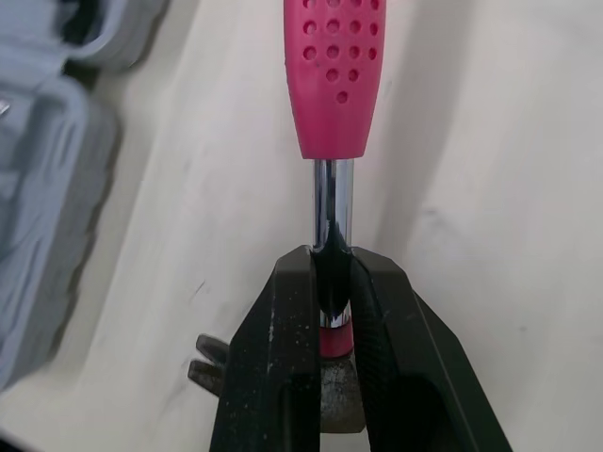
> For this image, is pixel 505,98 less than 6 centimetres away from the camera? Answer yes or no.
No
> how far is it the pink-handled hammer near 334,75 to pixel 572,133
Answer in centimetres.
8
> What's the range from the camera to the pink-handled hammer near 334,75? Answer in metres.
0.08
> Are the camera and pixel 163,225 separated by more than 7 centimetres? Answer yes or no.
Yes
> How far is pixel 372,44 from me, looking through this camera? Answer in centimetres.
8
